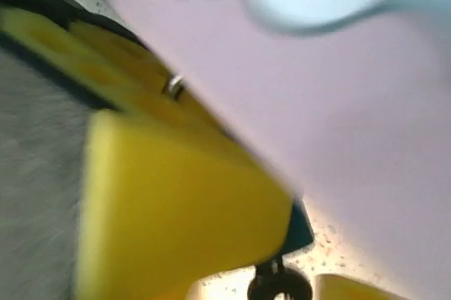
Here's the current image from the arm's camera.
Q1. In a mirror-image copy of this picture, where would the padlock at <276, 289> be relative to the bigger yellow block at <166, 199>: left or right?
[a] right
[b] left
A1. b

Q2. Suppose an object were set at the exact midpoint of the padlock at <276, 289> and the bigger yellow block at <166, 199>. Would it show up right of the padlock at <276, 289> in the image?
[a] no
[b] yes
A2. a

